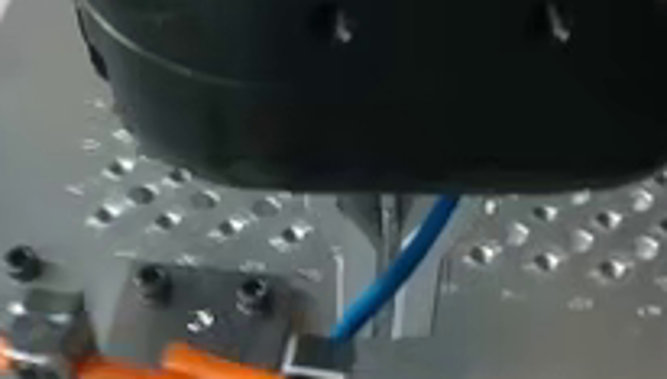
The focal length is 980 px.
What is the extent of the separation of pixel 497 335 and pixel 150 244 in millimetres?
110

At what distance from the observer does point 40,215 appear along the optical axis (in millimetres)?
313

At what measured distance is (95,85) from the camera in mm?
354

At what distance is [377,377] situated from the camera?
27.9 cm

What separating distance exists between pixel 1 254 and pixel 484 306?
0.489 feet

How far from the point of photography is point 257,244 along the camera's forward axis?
0.309 metres

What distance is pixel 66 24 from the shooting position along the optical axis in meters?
0.376

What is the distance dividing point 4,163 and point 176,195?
59 millimetres

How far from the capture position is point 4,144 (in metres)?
0.333

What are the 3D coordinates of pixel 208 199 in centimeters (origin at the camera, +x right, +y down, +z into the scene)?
(-4.1, 0.3, 32.2)

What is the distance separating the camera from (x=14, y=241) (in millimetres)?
306

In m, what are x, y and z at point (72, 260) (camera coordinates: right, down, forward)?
(-0.081, 0.022, 0.302)

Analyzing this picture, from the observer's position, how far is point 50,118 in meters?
0.343

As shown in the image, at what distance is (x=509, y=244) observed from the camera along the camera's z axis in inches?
12.30

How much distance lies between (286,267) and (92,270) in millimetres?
60

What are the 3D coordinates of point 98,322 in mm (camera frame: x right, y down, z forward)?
(-69, 39, 287)

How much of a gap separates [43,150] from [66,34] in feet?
0.197

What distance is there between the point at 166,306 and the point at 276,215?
0.167 ft
